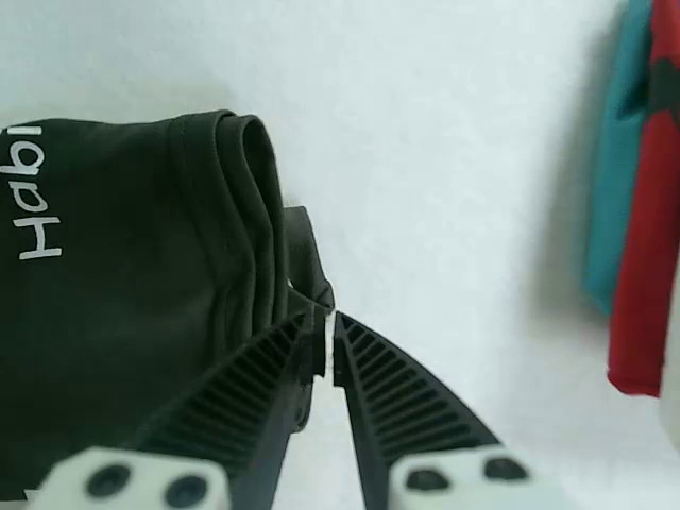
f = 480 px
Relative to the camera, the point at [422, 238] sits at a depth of 19.6 centimeters.
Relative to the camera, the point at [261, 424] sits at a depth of 8.9 centimeters.
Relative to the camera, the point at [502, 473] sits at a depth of 7.5 centimeters.
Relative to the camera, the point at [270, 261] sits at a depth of 18.5 centimeters.
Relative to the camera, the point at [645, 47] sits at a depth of 17.3 centimeters.
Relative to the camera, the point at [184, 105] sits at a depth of 19.2 centimeters.
